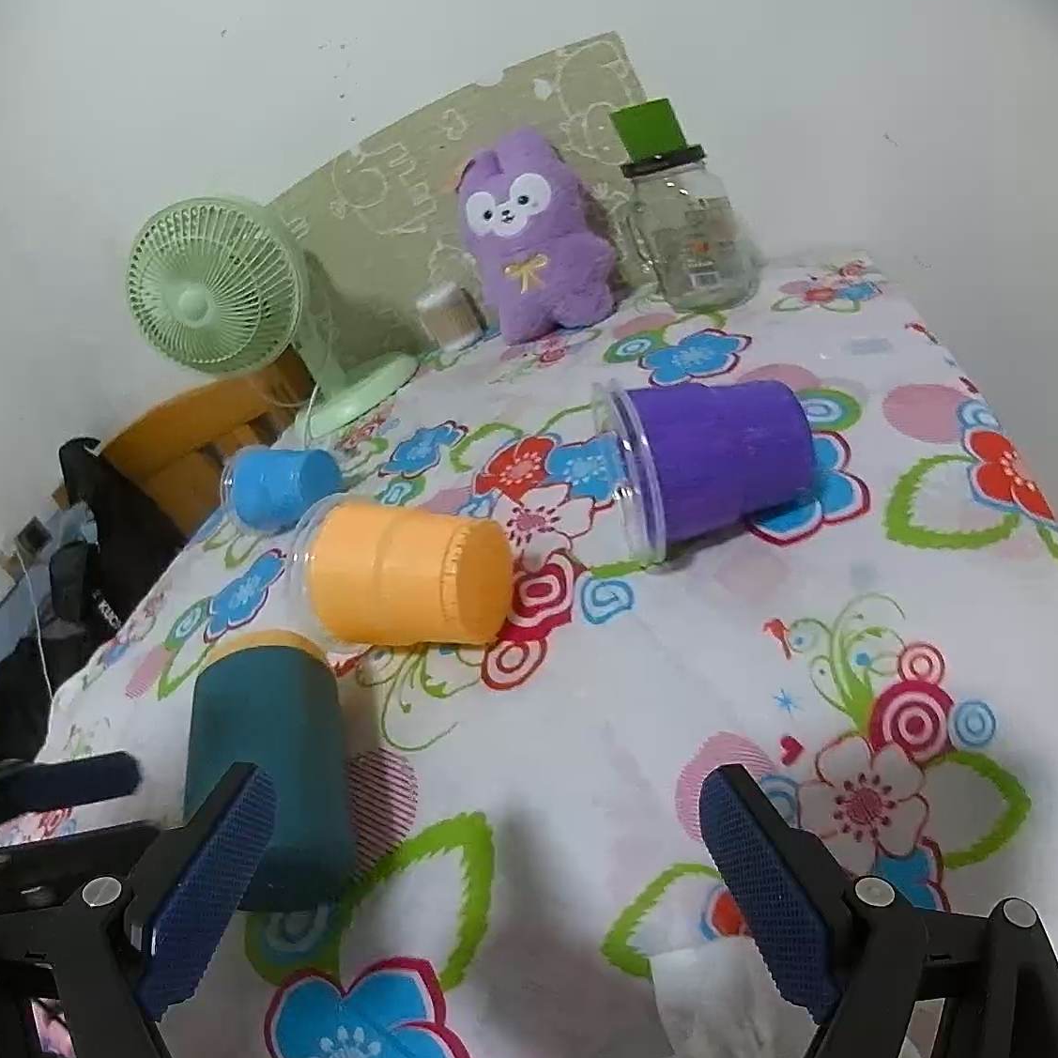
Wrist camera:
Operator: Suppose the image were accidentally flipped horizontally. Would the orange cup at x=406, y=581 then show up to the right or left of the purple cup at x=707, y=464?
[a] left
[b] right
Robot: b
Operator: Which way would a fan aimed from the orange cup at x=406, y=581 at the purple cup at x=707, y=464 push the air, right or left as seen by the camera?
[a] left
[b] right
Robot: b
